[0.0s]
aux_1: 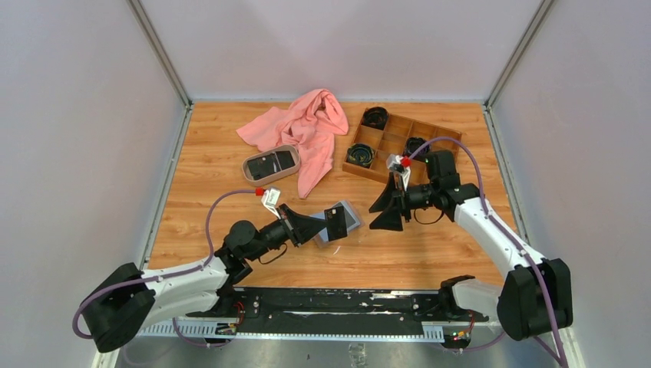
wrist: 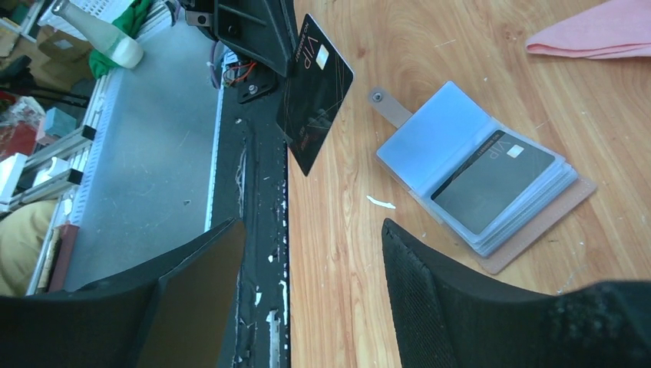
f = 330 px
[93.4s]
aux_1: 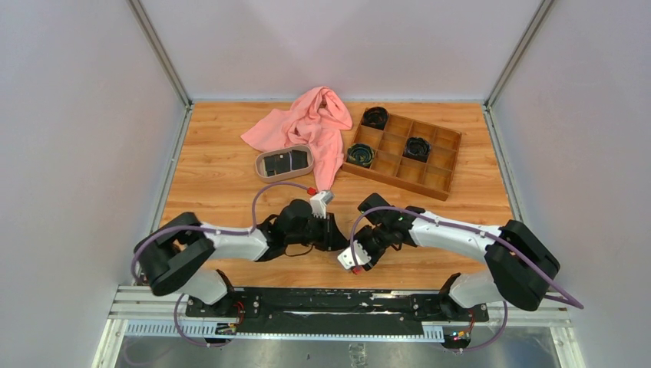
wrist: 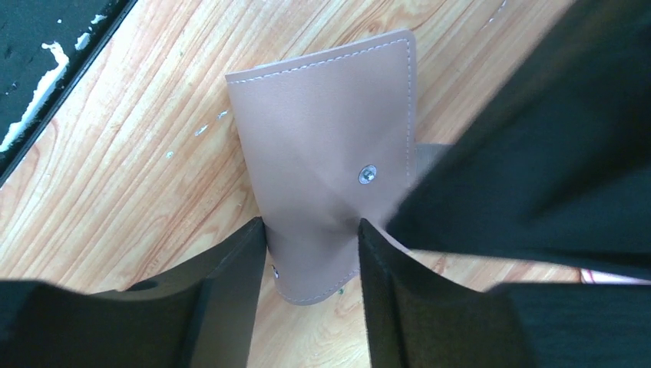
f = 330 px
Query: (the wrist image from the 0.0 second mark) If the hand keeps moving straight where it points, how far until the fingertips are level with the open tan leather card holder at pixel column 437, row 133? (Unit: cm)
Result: 14.9 cm
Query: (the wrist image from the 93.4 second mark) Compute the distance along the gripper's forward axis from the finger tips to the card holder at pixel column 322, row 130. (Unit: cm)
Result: 2.4 cm
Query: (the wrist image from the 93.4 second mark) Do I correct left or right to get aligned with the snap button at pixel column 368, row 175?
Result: right
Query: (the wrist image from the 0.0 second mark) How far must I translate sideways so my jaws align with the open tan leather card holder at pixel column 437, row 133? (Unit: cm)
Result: 11.2 cm right
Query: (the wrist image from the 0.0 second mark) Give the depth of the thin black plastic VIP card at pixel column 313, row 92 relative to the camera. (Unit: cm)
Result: 18.7 cm
